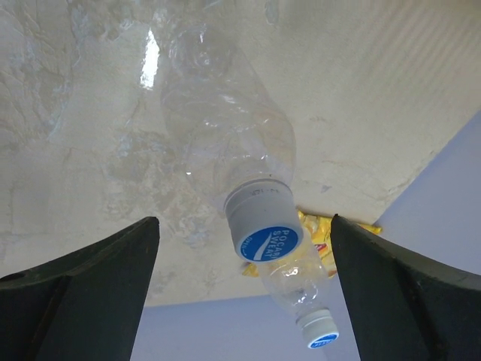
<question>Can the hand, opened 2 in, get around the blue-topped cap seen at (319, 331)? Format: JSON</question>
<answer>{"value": true}</answer>
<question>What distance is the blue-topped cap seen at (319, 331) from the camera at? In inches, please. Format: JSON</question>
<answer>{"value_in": 9.8}</answer>
